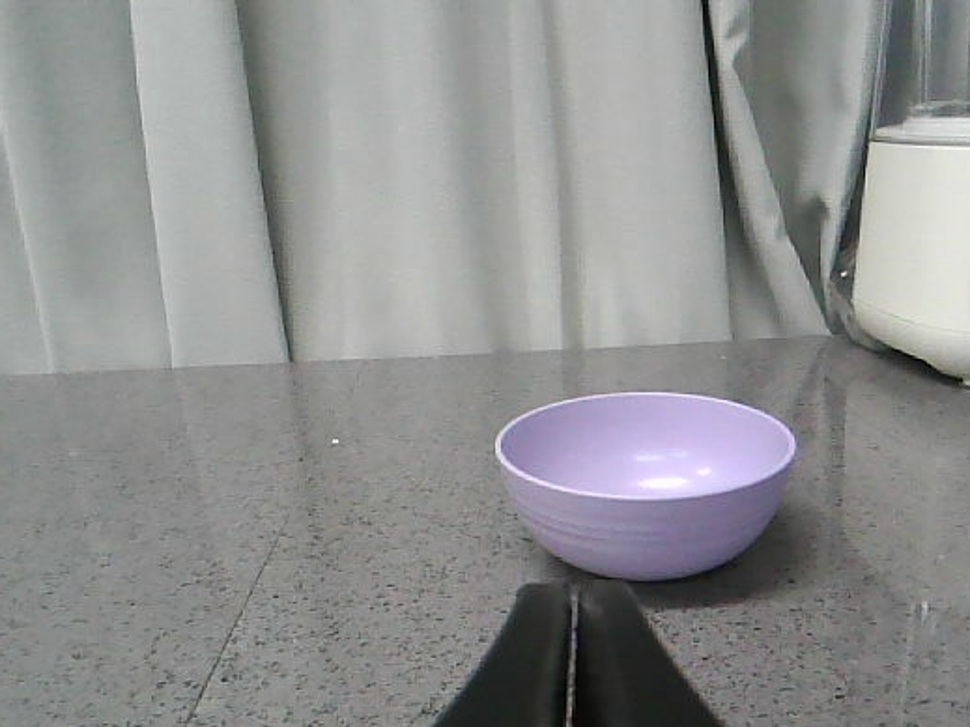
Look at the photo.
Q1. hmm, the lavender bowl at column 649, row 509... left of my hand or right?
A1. right

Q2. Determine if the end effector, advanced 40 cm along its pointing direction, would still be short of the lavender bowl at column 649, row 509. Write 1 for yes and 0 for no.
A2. 0

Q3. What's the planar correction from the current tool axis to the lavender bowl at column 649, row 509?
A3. 3.0 cm to the right, then 8.7 cm down

